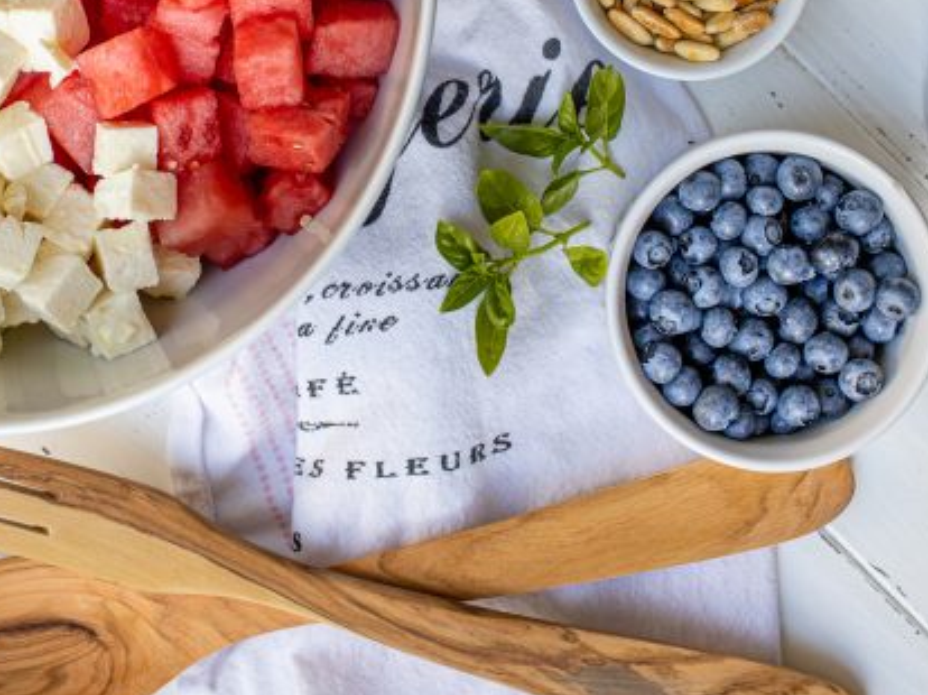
Q1. Taking depth into account, what's the distance between the small white bowl at (895, 355) and the bowl of blueberries at (774, 301)?
A1. about 44 mm

Q2. how far away is the green herb sprig at (532, 209) from the camera in this shot
A2. about 681 mm

Q3. Compute the depth of the small white bowl at (895, 355) in camera coordinates.
A3. about 687 mm

Q4. Need depth of point (362, 519) from the camera.
A4. about 706 mm

